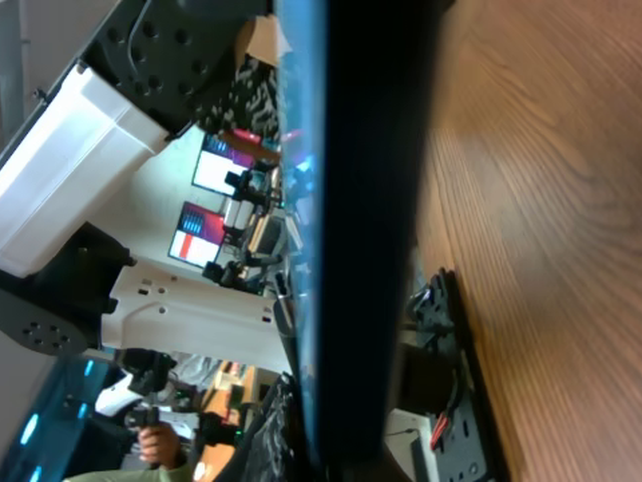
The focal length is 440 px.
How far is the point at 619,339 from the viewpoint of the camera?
32.0cm

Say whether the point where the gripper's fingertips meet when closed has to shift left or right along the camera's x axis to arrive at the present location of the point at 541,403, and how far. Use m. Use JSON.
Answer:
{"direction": "right", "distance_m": 0.189}

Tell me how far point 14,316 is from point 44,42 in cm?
454.3

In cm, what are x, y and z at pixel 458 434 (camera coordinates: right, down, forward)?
(13.5, 19.0, 42.3)

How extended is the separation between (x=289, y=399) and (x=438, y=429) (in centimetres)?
42.6

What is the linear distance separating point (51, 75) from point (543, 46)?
4601mm

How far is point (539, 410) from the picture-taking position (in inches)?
14.49

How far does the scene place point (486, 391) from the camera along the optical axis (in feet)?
1.434

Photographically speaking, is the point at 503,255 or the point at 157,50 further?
the point at 503,255

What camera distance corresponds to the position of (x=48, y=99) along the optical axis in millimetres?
240

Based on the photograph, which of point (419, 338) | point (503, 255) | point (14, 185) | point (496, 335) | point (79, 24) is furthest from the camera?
point (79, 24)

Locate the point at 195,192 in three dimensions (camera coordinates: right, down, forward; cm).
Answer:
(-120.0, -47.0, 419.5)

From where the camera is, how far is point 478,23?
29.10 inches

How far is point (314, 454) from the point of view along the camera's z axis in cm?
6.4

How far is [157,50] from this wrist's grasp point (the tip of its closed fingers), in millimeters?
178

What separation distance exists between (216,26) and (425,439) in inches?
18.21

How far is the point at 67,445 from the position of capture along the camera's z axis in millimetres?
4540

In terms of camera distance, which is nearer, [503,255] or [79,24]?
[503,255]

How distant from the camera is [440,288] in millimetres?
552

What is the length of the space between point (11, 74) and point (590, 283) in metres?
4.889

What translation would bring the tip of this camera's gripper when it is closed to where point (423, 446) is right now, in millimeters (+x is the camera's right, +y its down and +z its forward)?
(115, 197, 391)

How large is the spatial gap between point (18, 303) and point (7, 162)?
10.6 cm

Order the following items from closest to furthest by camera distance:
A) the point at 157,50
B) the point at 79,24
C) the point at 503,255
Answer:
the point at 157,50 < the point at 503,255 < the point at 79,24

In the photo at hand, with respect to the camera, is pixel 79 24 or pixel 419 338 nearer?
pixel 419 338

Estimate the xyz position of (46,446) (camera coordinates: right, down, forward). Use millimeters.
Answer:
(-2820, 2111, 4462)

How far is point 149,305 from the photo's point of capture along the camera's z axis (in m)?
0.353

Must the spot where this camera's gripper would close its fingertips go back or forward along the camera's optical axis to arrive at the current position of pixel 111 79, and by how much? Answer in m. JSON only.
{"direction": "forward", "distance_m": 0.123}
